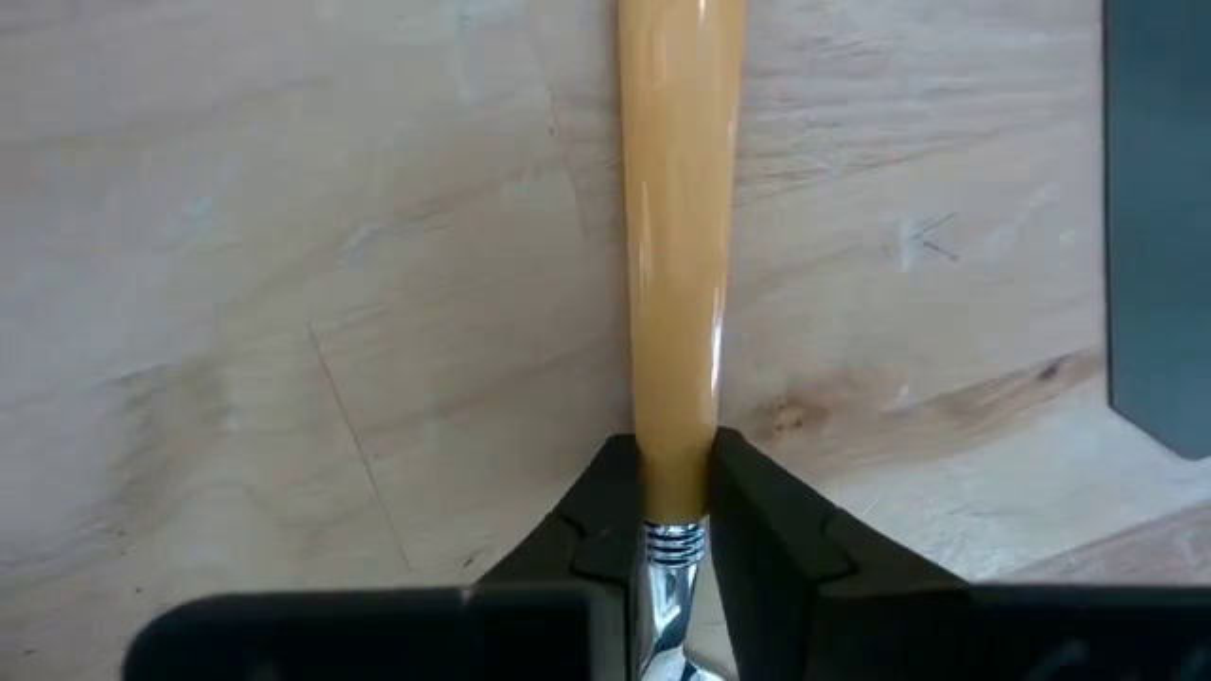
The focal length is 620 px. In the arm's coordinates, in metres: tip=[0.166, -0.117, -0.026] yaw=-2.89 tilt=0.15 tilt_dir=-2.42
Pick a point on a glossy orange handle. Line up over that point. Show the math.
Glossy orange handle: at (672, 227)
Going straight down, the gripper lands at: (667, 453)
Gap right in the picture: about -0.004 m
Gap up in the picture: about 0.041 m
Picture right, in the arm's axes = (cos(yaw), sin(yaw)) = (cos(-2.89), sin(-2.89)) = (-0.969, -0.249)
Picture up, in the arm's axes = (-sin(yaw), cos(yaw)) = (0.249, -0.969)
Move = gap right * picture right + gap up * picture up = -0.004 * (-0.969, -0.249) + 0.041 * (0.249, -0.969) = (0.014, -0.039) m
Target = tip + move = (0.166, -0.117) + (0.014, -0.039) = (0.180, -0.156) m
Length of the move = sqrt(0.014^2 + (-0.039)^2) = 0.041 m
Lined up before moving (within 0.02 m)? 0.041 >= 0.02, so no
